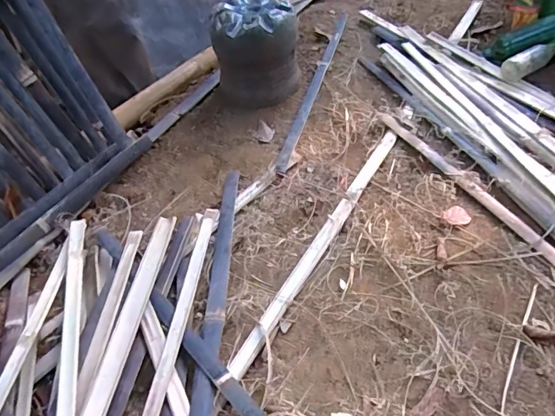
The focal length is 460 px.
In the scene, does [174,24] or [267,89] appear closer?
[267,89]

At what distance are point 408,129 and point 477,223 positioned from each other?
335 mm

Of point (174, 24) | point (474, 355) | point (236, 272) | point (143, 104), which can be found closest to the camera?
point (474, 355)

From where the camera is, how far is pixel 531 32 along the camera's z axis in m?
1.264

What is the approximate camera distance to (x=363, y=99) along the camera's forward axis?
131.3 cm

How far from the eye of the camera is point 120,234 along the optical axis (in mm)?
1079

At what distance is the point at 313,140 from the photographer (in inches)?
47.86

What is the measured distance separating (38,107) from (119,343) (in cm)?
67.7

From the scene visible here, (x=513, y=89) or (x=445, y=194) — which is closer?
(x=445, y=194)

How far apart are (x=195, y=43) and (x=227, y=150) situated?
0.611 meters

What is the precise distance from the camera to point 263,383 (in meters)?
0.770

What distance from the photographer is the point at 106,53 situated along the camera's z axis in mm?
1531

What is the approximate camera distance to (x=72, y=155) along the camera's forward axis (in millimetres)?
1213

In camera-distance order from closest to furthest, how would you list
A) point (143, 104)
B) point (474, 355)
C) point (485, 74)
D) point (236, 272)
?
point (474, 355)
point (236, 272)
point (485, 74)
point (143, 104)

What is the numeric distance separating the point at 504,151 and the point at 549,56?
0.384 metres

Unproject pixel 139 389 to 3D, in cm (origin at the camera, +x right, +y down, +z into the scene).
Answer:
(-24.6, 32.3, 80.7)

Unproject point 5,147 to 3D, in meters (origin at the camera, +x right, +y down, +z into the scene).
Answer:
(-0.654, -0.146, 1.113)

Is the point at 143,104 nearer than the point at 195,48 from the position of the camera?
Yes

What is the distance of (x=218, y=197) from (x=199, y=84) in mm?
521

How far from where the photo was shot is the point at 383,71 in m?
1.387

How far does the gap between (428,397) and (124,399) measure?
1.623ft

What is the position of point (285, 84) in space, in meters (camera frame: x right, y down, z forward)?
(0.023, -0.354, 1.330)

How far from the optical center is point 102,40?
149.9 cm
